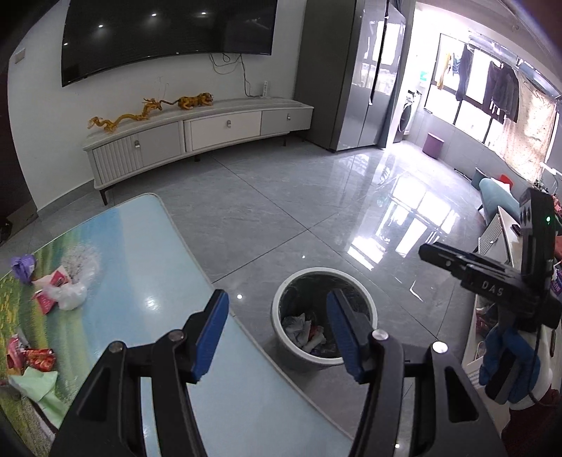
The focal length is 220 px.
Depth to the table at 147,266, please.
~0.253 m
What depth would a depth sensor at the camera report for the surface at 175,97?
~1.146 m
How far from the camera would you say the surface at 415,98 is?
~2.351 m
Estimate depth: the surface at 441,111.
~2.379 m
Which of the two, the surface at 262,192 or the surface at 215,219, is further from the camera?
the surface at 262,192
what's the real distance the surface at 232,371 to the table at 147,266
~0.177 m
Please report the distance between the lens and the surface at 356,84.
~1.383 m
